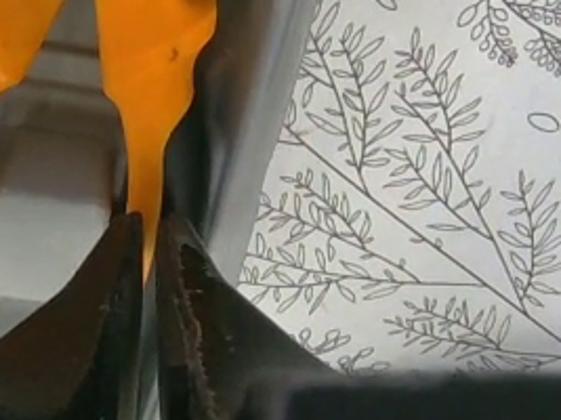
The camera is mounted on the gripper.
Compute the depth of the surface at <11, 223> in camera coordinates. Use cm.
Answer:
15.0 centimeters
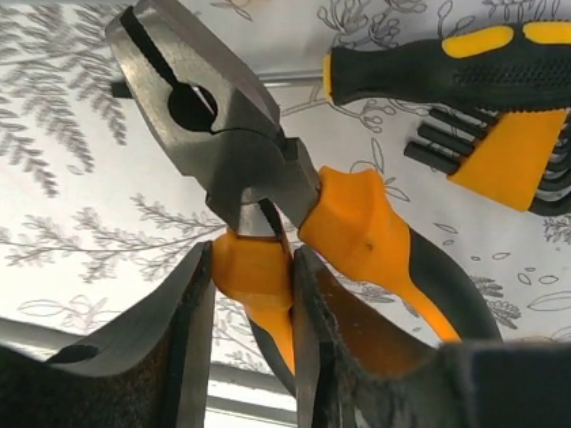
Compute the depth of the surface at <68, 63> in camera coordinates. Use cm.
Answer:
17.6 centimeters
